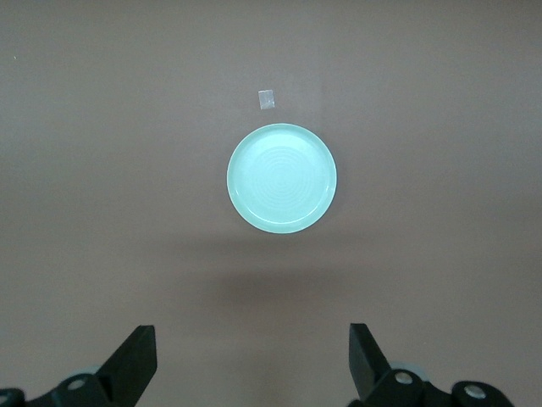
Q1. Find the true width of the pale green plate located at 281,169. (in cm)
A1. 18.4

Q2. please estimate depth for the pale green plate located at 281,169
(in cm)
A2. 56.2

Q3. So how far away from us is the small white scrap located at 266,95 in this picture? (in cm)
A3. 54.7

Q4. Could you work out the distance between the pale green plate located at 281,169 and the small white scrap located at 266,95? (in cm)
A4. 12.5

